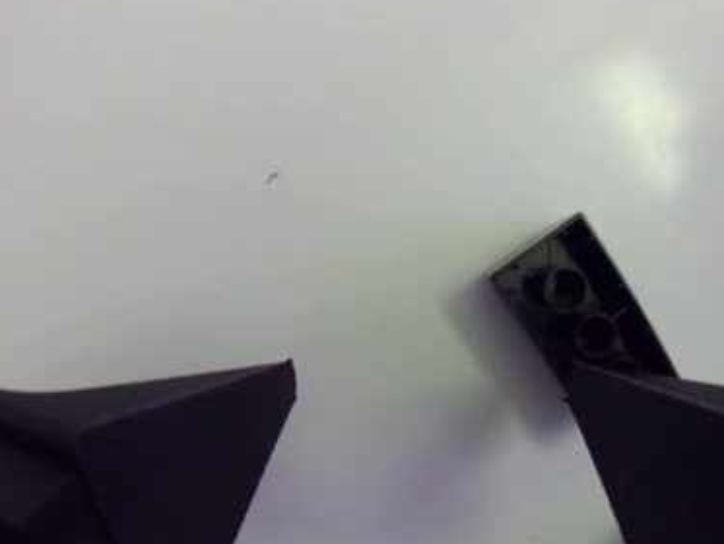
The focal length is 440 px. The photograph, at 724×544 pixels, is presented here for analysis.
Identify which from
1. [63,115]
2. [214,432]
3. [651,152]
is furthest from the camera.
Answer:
[63,115]

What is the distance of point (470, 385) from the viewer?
0.448 ft

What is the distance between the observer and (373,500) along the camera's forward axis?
0.144m

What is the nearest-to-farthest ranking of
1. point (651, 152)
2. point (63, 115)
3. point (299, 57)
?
point (651, 152), point (299, 57), point (63, 115)

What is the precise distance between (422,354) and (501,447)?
0.140ft

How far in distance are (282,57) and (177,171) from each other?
0.187ft

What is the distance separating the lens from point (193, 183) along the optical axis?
0.153 m

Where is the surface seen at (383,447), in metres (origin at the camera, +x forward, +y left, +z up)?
(0.142, -0.006, -0.060)

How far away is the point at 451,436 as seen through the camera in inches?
5.44

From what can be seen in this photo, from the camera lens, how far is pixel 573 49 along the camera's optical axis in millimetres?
127

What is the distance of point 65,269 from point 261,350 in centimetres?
10.5

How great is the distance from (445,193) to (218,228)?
0.080 metres

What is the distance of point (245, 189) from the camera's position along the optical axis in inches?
5.85

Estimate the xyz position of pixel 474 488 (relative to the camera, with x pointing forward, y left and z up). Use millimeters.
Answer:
(137, -37, -76)

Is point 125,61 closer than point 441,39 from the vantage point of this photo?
No

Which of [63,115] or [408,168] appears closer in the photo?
[408,168]

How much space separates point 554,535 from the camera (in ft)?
0.434

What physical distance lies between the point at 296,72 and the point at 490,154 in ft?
0.243

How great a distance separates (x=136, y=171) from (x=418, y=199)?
0.368 ft

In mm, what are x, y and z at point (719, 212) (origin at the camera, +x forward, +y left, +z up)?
(118, -126, 21)

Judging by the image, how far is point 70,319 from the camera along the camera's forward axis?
16.7 cm

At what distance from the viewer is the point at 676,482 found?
0.180 feet

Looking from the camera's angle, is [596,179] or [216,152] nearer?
[596,179]
